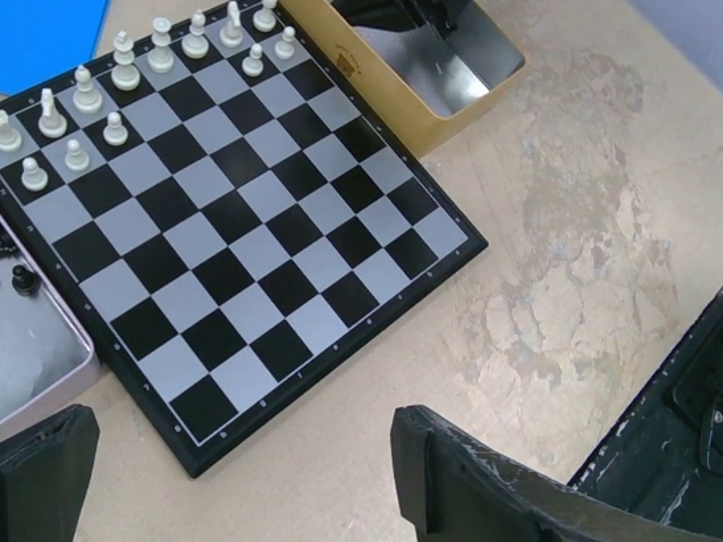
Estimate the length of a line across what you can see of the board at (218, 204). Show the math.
Physical size ≈ 27.9 cm
Edges: (105, 56), (340, 362)
Size in the image = √((340 − 105)² + (362 − 56)²) = 386 px
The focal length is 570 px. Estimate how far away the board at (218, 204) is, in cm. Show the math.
Depth = focal length × physical size / size in the image = 570 × 27.9 / 386 = 41.2 cm
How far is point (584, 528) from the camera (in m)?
0.072
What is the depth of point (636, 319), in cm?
46.6
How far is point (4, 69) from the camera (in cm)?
40.9
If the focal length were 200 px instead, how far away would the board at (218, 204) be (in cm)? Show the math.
Depth = focal length × physical size / size in the image = 200 × 27.9 / 386 = 14.5 cm
